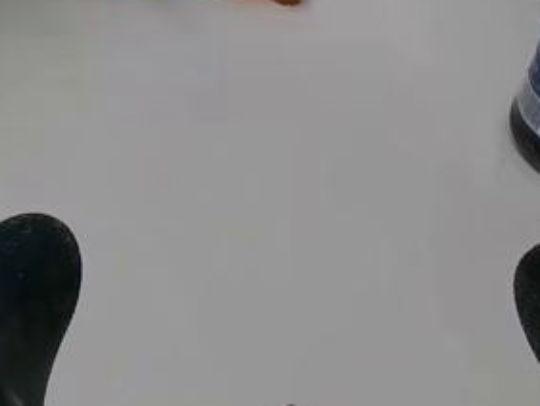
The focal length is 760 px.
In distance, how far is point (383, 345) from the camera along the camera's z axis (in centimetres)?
22.7

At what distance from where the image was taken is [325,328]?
228mm

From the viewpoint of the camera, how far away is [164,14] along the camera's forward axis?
0.336 metres

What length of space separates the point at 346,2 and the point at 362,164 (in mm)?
107

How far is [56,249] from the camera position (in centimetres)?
9.6

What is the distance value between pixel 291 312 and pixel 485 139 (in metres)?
0.114

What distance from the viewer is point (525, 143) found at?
0.925ft

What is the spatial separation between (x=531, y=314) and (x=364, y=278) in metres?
0.139

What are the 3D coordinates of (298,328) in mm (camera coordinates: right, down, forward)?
(8, 38, 227)

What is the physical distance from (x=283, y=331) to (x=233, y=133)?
8.7 cm

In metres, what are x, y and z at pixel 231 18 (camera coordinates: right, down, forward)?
(-0.017, -0.081, 0.338)

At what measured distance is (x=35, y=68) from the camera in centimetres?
30.3

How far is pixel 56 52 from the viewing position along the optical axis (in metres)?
0.311

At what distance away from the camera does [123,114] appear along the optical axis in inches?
11.30

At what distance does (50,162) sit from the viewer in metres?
0.265

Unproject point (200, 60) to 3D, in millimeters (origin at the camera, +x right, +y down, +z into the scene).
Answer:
(-29, -59, 316)
